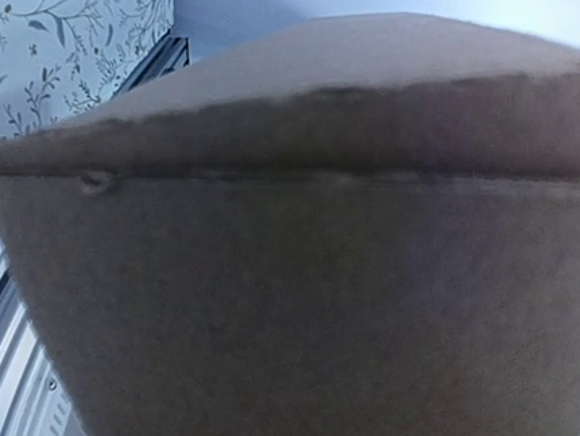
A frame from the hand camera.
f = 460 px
Estimate the distance from the camera to the point at (96,96). Answer: Close to 417 mm.
Nearer to camera: the point at (159,305), or the point at (46,89)? Answer: The closer one is the point at (159,305).
depth from camera for the point at (97,8) Answer: The depth is 389 mm.
